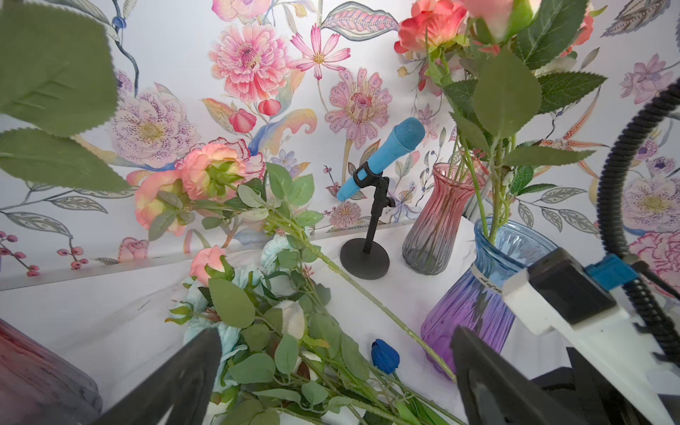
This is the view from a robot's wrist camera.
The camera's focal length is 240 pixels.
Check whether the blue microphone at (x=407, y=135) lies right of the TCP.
yes

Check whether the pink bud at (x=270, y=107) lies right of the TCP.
no

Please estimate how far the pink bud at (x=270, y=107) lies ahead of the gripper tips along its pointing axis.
approximately 39.5 cm

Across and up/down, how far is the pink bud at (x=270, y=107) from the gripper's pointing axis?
left: 11.9 cm; up: 4.5 cm

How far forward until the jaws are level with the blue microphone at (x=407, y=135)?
approximately 31.9 cm

